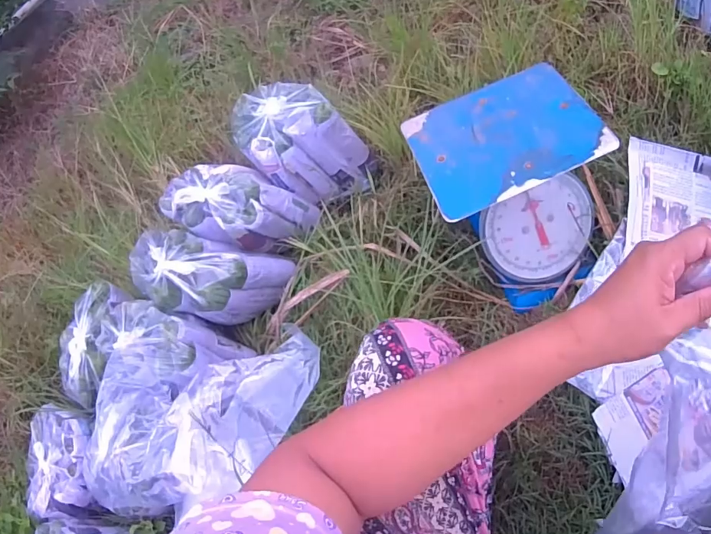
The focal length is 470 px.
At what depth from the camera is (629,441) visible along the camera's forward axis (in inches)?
23.92

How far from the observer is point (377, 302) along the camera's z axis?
777 millimetres

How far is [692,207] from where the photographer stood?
68.5 cm

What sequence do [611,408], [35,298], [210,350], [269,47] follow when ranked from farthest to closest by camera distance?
1. [269,47]
2. [35,298]
3. [210,350]
4. [611,408]

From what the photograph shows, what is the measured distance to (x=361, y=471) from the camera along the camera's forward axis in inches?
11.98

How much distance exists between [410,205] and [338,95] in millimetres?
501

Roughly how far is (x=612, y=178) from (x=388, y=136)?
1.511 ft

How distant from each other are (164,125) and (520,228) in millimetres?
1099

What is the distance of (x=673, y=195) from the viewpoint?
693mm

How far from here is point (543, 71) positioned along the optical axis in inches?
29.10

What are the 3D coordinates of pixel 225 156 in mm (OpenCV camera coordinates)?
(-363, -305, 1248)

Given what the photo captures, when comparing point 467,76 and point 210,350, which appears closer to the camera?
point 210,350

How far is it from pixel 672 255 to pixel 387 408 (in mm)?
219

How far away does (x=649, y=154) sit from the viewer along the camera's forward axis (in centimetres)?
70.8

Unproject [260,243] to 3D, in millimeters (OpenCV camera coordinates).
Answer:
(-209, -51, 1023)

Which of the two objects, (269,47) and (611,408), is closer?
(611,408)

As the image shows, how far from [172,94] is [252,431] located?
1210 mm

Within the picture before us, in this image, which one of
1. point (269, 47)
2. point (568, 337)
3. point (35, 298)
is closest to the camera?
point (568, 337)

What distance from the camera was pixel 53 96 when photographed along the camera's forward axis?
6.865 ft

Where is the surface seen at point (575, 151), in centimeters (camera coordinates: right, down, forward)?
(33.3, -17.3, 64.1)

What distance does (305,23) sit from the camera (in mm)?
1562

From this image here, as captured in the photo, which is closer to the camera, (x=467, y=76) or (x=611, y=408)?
(x=611, y=408)

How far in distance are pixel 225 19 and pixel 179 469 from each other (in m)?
1.764
